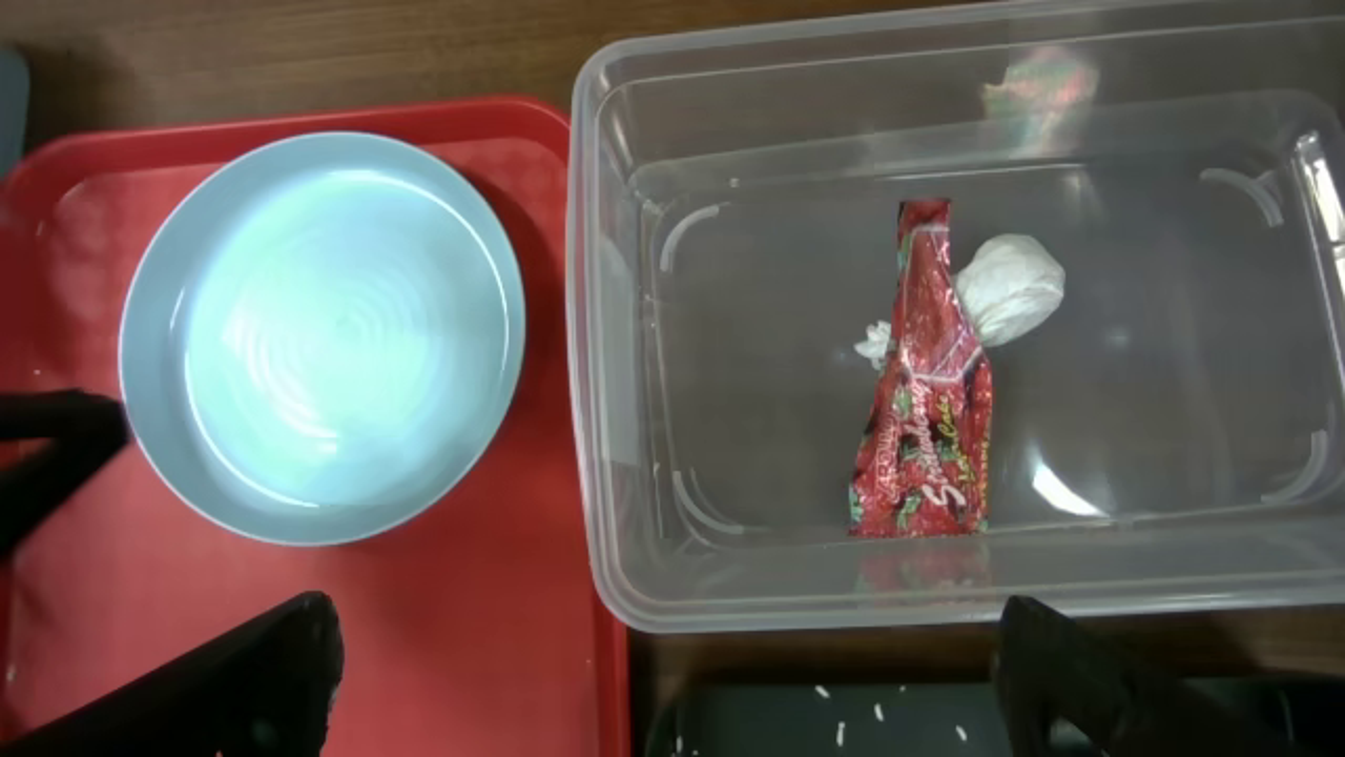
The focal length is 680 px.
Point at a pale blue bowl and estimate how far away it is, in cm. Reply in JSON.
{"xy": [320, 356], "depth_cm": 31.4}
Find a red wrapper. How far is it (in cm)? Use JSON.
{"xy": [917, 486], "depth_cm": 27.1}
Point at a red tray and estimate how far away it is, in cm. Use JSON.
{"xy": [478, 627], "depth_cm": 29.4}
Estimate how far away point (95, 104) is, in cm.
34.5
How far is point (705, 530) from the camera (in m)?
0.295
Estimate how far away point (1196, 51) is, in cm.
24.0
